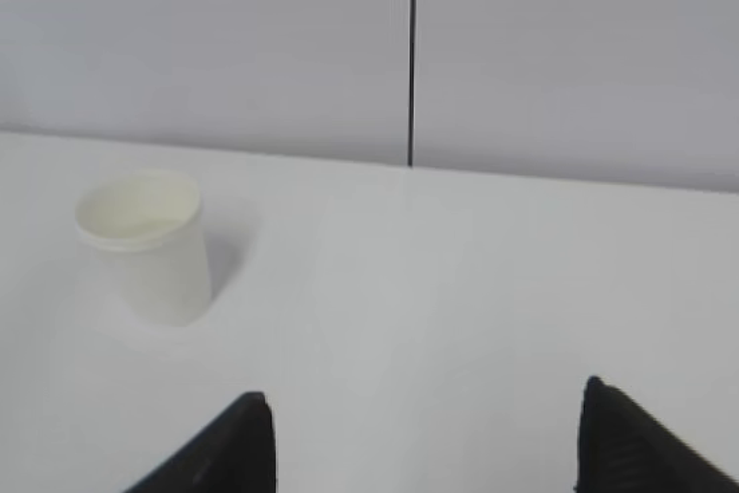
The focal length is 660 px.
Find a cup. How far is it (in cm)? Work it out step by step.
Pixel: (138, 220)
Edges: (134, 173), (151, 320)
Size in pixels = √((151 − 134)² + (320 − 173)²) = 148 px
Actual size ≈ 9.7 cm
Depth = focal length × actual size / size in pixels = 660 × 9.7 / 148 = 43.3 cm
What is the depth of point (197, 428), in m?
0.390
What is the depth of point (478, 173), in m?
0.608
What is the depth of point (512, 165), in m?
0.598
